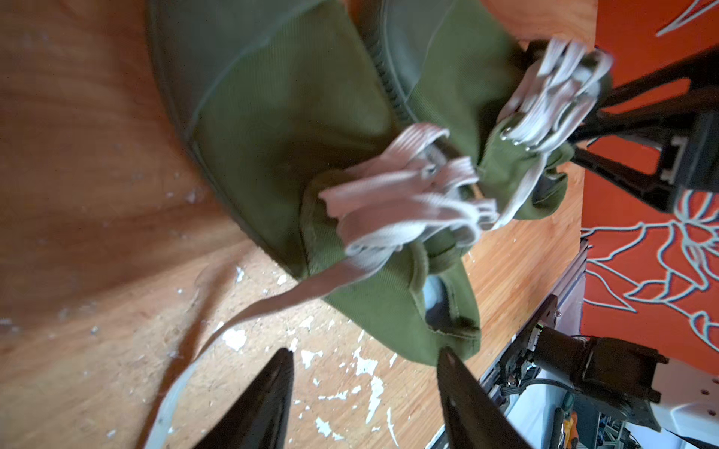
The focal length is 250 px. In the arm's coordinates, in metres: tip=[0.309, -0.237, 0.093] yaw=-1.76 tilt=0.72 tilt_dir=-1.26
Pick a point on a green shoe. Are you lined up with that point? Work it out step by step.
Green shoe: pixel (453, 66)
Spot straight below the gripper: (288, 289)
Error right in the image ≈ 0.095 m
Error up in the image ≈ 0.129 m
Image right, in the arm's axes = (cos(yaw), sin(yaw)) = (cos(-1.76), sin(-1.76)) = (-0.188, -0.982)
Image up, in the arm's axes = (-sin(yaw), cos(yaw)) = (0.982, -0.188)
Move = error right × image right + error up × image up = 0.095 × (-0.188, -0.982) + 0.129 × (0.982, -0.188) = (0.109, -0.118) m
New position = tip + move = (0.309, -0.237) + (0.109, -0.118) = (0.418, -0.355) m
Length of the move = √(0.109² + (-0.118)²) = 0.161 m
Lined up (within 0.02 m)? 0.161 ≥ 0.02, so no
